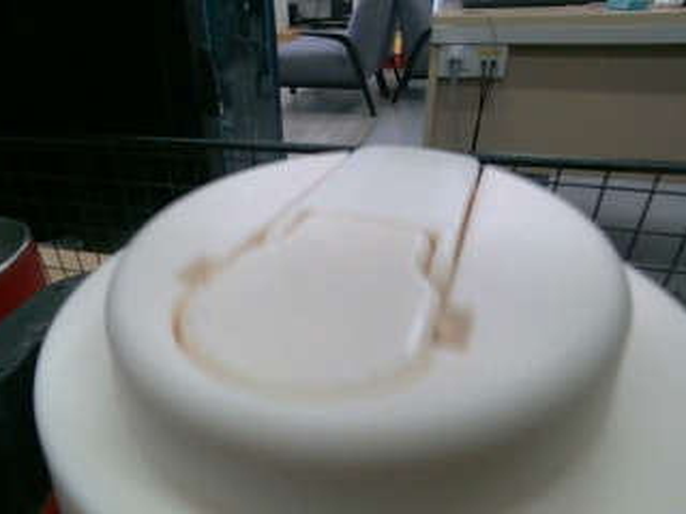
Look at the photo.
How far away from the viewer does the surface at (594, 56) sit?
Answer:
1.21 metres
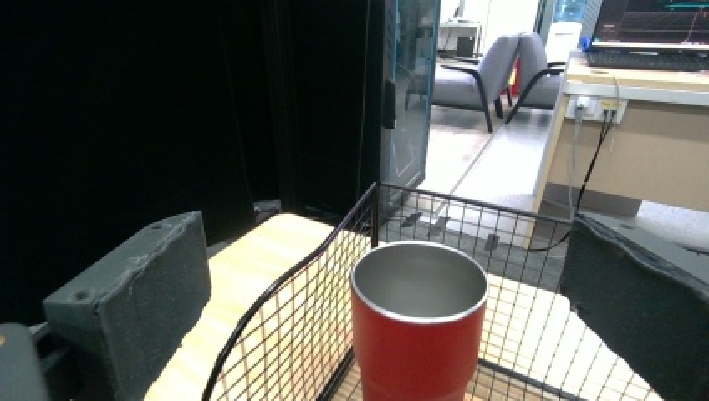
How far away from the viewer does the cup seen at (418, 335) sit?
Answer:
0.19 metres
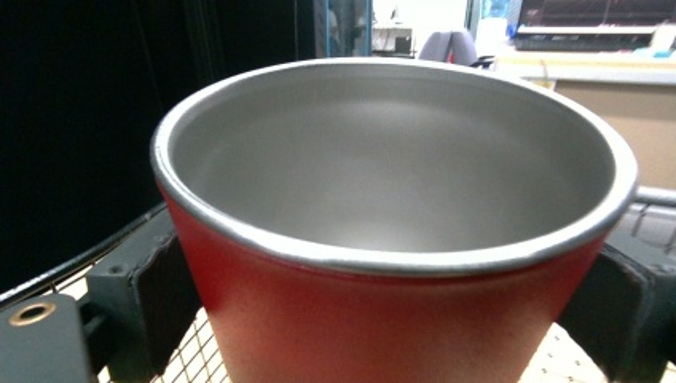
How far away from the viewer does the surface at (58, 185) sit?
Answer:
0.93 metres
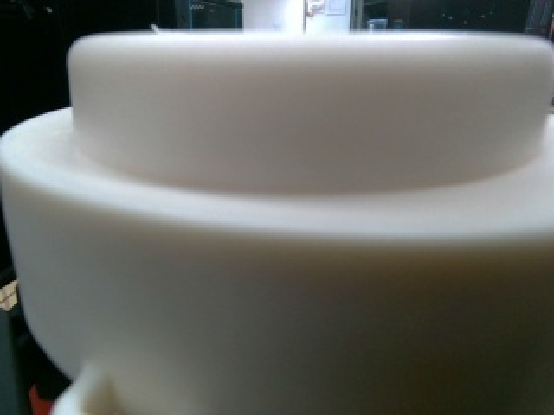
How far away from the viewer does the surface at (42, 37) sit?
Answer:
1.18 metres
